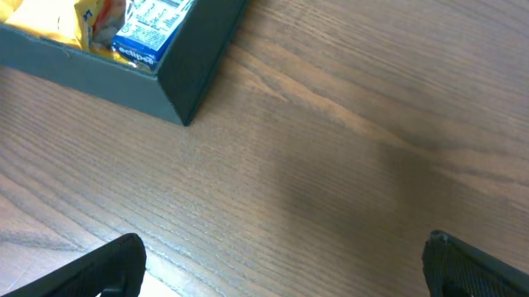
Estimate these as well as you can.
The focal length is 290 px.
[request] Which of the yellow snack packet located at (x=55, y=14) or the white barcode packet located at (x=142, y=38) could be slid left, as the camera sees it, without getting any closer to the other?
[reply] the yellow snack packet
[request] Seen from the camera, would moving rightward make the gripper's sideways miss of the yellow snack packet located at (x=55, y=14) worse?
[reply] yes
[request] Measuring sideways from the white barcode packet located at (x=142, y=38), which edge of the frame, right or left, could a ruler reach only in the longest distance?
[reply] right
